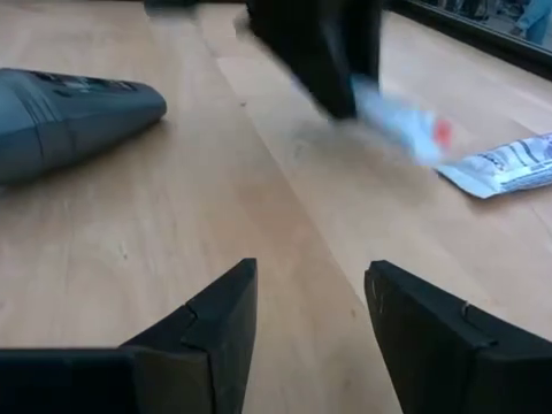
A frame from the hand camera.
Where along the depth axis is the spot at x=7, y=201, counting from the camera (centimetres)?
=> It's 14.8 centimetres away.
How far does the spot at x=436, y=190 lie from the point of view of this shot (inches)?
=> I'd say 7.2 inches.
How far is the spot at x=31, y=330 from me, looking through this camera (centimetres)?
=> Depth: 10.5 centimetres.
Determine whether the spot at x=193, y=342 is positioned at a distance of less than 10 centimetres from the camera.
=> yes
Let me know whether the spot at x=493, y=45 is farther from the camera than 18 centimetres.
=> yes
